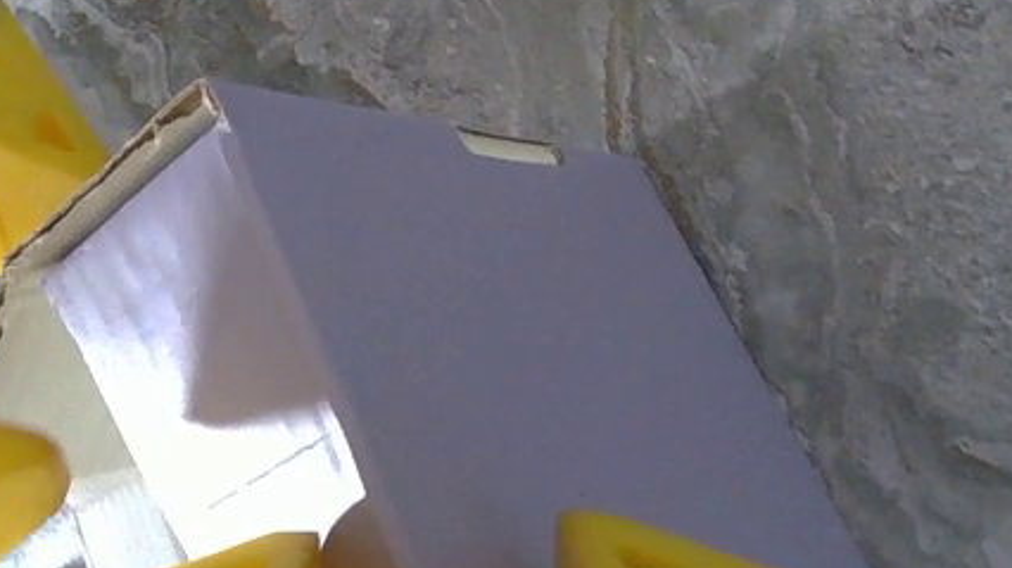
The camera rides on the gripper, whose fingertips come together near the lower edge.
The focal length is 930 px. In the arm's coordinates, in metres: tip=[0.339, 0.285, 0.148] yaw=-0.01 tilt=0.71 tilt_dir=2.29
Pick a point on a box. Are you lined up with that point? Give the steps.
Box: at (302, 307)
Going straight down, the gripper lands at: (441, 563)
Error right in the image ≈ -0.009 m
Error up in the image ≈ 0.026 m
Image right, in the arm's axes = (cos(yaw), sin(yaw)) = (cos(-0.01), sin(-0.01)) = (1.000, -0.010)
Image up, in the arm's axes = (-sin(yaw), cos(yaw)) = (0.010, 1.000)
Move = error right × image right + error up × image up = -0.009 × (1.000, -0.010) + 0.026 × (0.010, 1.000) = (-0.009, 0.026) m
Goal = tip + move = (0.339, 0.285) + (-0.009, 0.026) = (0.330, 0.311) m
Length of the move = √((-0.009)² + 0.026²) = 0.028 m
Lined up (within 0.02 m)? 0.028 ≥ 0.02, so no
